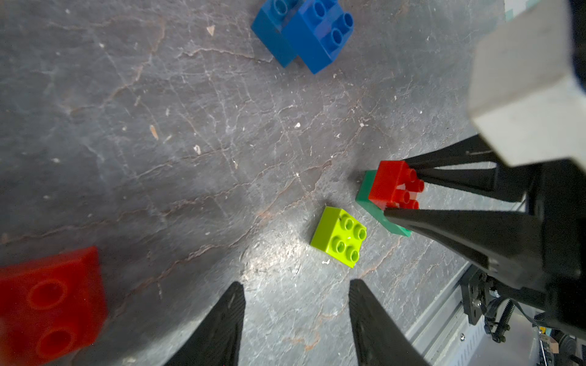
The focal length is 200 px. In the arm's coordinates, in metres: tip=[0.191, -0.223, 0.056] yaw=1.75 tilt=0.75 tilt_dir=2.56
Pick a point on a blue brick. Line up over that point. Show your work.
Blue brick: pixel (318, 29)
Going straight down, the gripper lands at: (257, 263)
Gap right in the picture ≈ 0.020 m
Gap up in the picture ≈ 0.131 m
Picture right, in the arm's axes = (cos(yaw), sin(yaw)) = (cos(1.75), sin(1.75)) = (-0.178, 0.984)
Picture up, in the arm's axes = (-sin(yaw), cos(yaw)) = (-0.984, -0.178)
Move = gap right * picture right + gap up * picture up = 0.020 * (-0.178, 0.984) + 0.131 * (-0.984, -0.178) = (-0.132, -0.004) m
Goal = tip + move = (0.191, -0.223) + (-0.132, -0.004) = (0.059, -0.227) m
Length of the move = sqrt((-0.132)^2 + (-0.004)^2) = 0.132 m
Already lined up (within 0.02 m)? 0.132 >= 0.02, so no
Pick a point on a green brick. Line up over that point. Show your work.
Green brick: pixel (340, 234)
Going straight down, the gripper lands at: (257, 263)
Gap right in the picture ≈ 0.056 m
Gap up in the picture ≈ 0.015 m
Picture right, in the arm's axes = (cos(yaw), sin(yaw)) = (cos(1.75), sin(1.75)) = (-0.178, 0.984)
Picture up, in the arm's axes = (-sin(yaw), cos(yaw)) = (-0.984, -0.178)
Move = gap right * picture right + gap up * picture up = 0.056 * (-0.178, 0.984) + 0.015 * (-0.984, -0.178) = (-0.025, 0.052) m
Goal = tip + move = (0.191, -0.223) + (-0.025, 0.052) = (0.166, -0.171) m
Length of the move = sqrt((-0.025)^2 + 0.052^2) = 0.058 m
Already lined up (within 0.02 m)? 0.058 >= 0.02, so no
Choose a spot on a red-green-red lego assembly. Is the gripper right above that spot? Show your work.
Red-green-red lego assembly: pixel (397, 186)
Going straight down, the gripper lands at: (257, 263)
Gap right in the picture ≈ 0.096 m
Gap up in the picture ≈ 0.048 m
Picture right, in the arm's axes = (cos(yaw), sin(yaw)) = (cos(1.75), sin(1.75)) = (-0.178, 0.984)
Picture up, in the arm's axes = (-sin(yaw), cos(yaw)) = (-0.984, -0.178)
Move = gap right * picture right + gap up * picture up = 0.096 * (-0.178, 0.984) + 0.048 * (-0.984, -0.178) = (-0.064, 0.086) m
Goal = tip + move = (0.191, -0.223) + (-0.064, 0.086) = (0.127, -0.137) m
Length of the move = sqrt((-0.064)^2 + 0.086^2) = 0.107 m
Lined up (within 0.02 m)? 0.107 >= 0.02, so no
